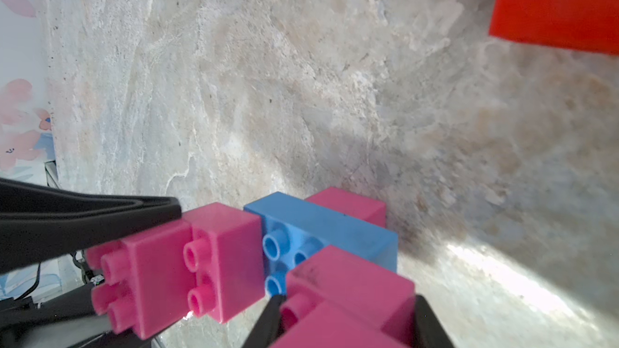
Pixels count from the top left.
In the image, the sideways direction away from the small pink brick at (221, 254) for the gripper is right.
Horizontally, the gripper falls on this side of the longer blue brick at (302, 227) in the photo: right
